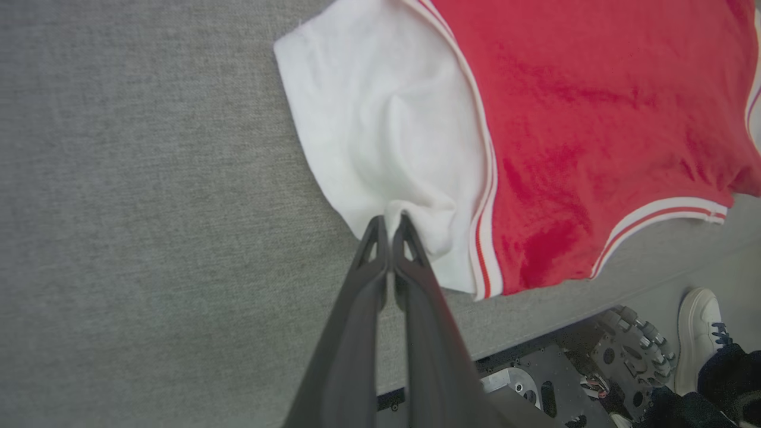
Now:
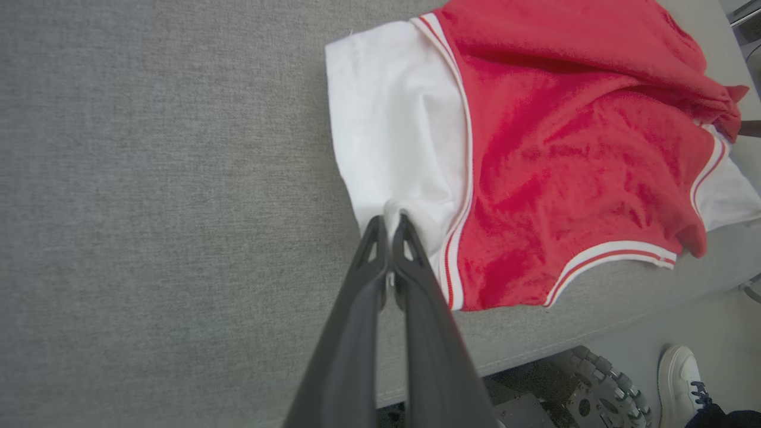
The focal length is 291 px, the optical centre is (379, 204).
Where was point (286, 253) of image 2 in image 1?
[305, 246]
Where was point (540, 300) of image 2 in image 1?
[585, 273]
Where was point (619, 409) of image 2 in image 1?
[643, 356]
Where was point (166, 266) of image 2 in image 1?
[175, 273]
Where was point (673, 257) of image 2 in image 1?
[724, 210]
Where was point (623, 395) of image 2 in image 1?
[648, 343]
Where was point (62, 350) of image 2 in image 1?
[82, 369]
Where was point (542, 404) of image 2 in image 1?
[566, 353]
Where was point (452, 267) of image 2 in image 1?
[486, 248]
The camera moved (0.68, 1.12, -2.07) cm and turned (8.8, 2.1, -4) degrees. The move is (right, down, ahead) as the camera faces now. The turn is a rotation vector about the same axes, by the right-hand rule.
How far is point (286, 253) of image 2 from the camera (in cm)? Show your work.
Same point in image 1: (305, 246)
Lens distortion: small
Corrected for the turn = (305, 246) rotated by (-8.8, -2.1, 4) degrees = (286, 288)
Shift in y = 288 - 253 = 35 px
Pixels from centre = 288 - 204 = 84 px
Depth = (focal length × move down - pixels from centre × move ahead) / shift = (291 × 1.12 - 84 × (-2.07)) / 35 = (325.92 - (-173.88)) / 35 = 499.8 / 35 = 14.3 cm
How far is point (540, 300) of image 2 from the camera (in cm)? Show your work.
Same point in image 1: (585, 273)
Lens distortion: small
Corrected for the turn = (585, 273) rotated by (-8.8, -2.1, 4) degrees = (573, 335)
Shift in y = 335 - 300 = 35 px
Pixels from centre = 335 - 204 = 131 px
Depth = (focal length × move down - pixels from centre × move ahead) / shift = (291 × 1.12 - 131 × (-2.07)) / 35 = (325.92 - (-271.17)) / 35 = 597.09 / 35 = 17.1 cm
